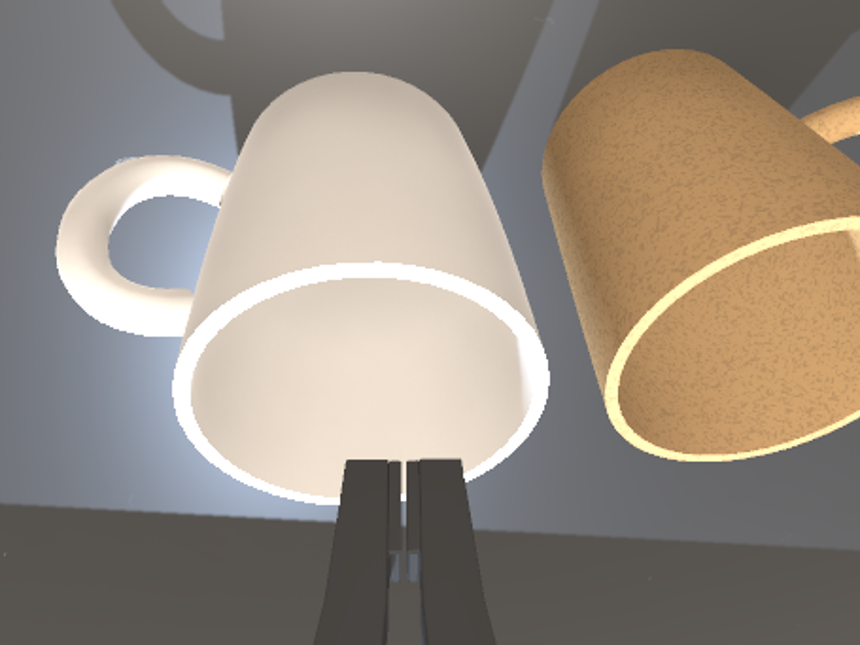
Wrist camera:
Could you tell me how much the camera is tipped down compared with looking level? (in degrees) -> 46
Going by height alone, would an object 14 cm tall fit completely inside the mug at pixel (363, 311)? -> No
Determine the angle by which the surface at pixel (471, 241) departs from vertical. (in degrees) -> 1
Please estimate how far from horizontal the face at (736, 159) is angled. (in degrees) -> 87
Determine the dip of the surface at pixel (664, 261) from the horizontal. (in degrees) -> 88
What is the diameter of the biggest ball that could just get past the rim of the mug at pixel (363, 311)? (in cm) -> 7
